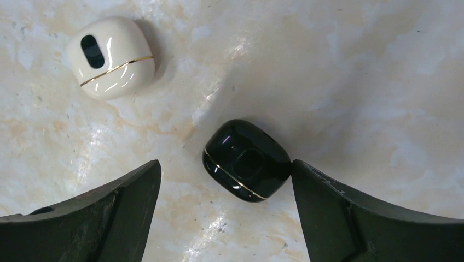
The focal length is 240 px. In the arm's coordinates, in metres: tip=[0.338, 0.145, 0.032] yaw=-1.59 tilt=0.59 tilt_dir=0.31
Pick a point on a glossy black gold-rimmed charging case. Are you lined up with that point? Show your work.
Glossy black gold-rimmed charging case: at (247, 162)
Going straight down, the gripper lands at: (225, 165)
Error right in the picture ~ 0.015 m
Error up in the picture ~ 0.007 m
Picture right, in the arm's axes = (cos(yaw), sin(yaw)) = (cos(-1.59), sin(-1.59)) = (-0.019, -1.000)
Picture up, in the arm's axes = (-sin(yaw), cos(yaw)) = (1.000, -0.019)
Move = error right * picture right + error up * picture up = 0.015 * (-0.019, -1.000) + 0.007 * (1.000, -0.019) = (0.007, -0.015) m
New position = tip + move = (0.338, 0.145) + (0.007, -0.015) = (0.345, 0.130) m
Length of the move = sqrt(0.007**2 + (-0.015)**2) = 0.017 m
Lined up (within 0.02 m)? 0.017 < 0.02, so yes
